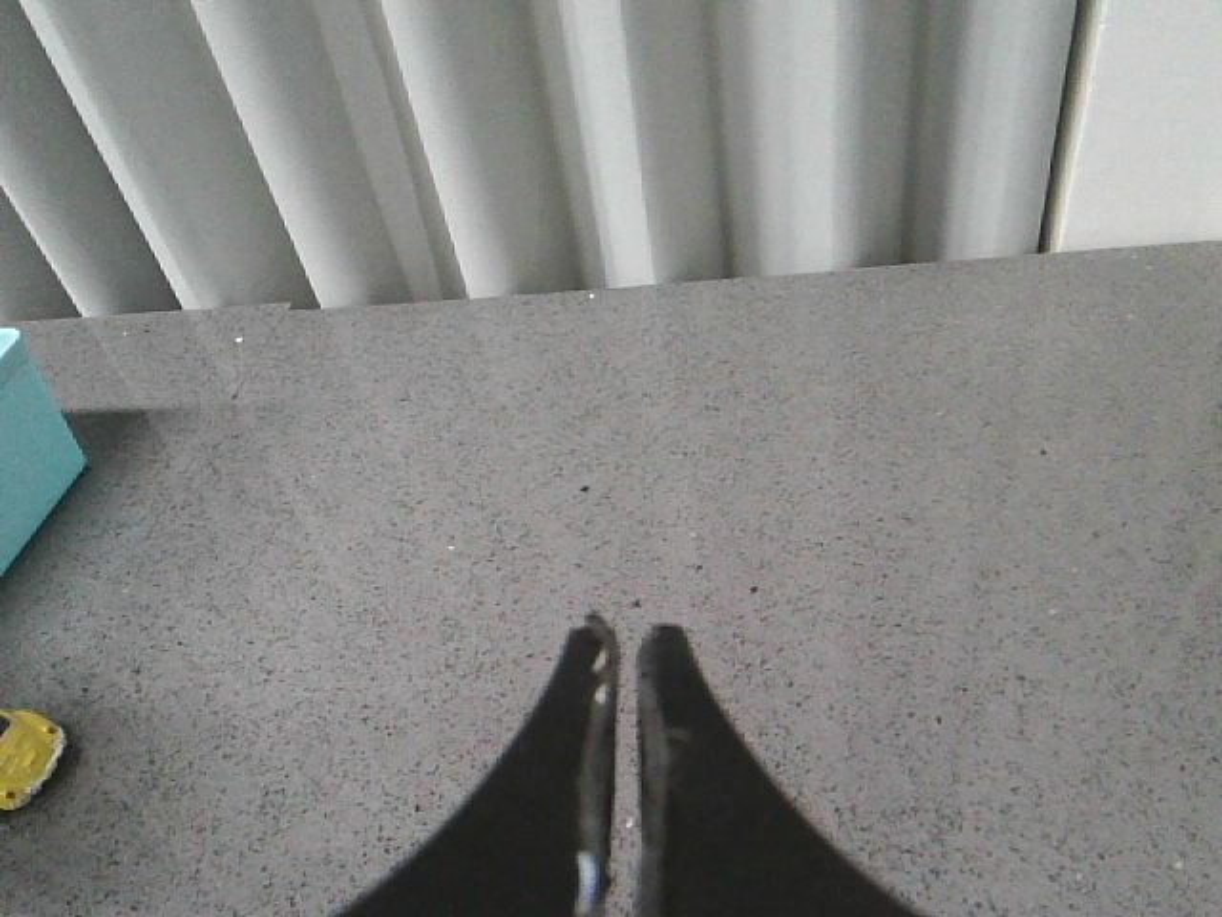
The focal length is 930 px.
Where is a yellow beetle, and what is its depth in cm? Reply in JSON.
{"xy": [31, 740], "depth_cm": 44.2}
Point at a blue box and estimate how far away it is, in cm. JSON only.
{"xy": [41, 453], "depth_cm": 58.5}
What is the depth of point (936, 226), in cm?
65.5
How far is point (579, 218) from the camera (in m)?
0.688
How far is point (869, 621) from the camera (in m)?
0.443
